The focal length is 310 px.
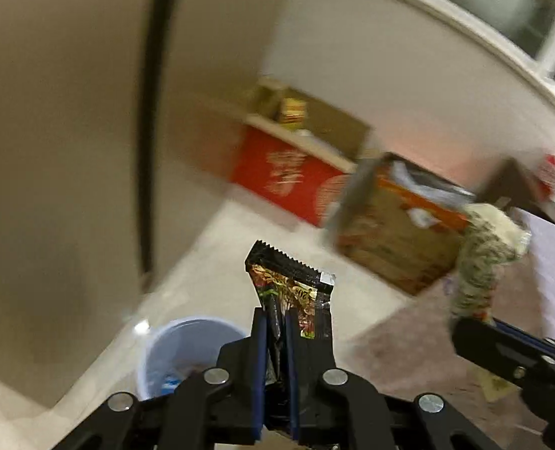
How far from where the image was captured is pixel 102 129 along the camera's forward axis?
13.49 inches

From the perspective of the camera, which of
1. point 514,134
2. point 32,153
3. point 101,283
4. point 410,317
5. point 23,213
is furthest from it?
point 514,134

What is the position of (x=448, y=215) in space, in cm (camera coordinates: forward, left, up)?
(91.8, -56.9, 3.9)

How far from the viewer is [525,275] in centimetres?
24.1

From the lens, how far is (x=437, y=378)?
0.276 m

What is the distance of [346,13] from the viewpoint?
887mm

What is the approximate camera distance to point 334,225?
1.266 meters

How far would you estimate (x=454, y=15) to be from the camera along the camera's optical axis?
2.656ft

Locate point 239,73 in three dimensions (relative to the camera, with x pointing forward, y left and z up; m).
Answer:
(0.649, 0.086, 0.352)

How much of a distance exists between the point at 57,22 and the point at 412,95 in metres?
1.085

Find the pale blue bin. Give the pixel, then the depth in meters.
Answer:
(184, 357), 0.656 meters

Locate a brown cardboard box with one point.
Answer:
[394,237]

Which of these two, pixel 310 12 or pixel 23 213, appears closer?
pixel 23 213

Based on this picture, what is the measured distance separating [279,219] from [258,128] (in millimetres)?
361

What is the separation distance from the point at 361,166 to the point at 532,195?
680 mm

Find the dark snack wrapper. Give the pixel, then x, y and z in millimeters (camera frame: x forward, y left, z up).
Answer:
[292, 287], at (134, -7, -27)

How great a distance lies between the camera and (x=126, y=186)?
466 mm

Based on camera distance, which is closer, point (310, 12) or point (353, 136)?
point (310, 12)

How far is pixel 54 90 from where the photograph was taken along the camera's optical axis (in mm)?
235

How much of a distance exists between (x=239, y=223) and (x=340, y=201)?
0.490 m
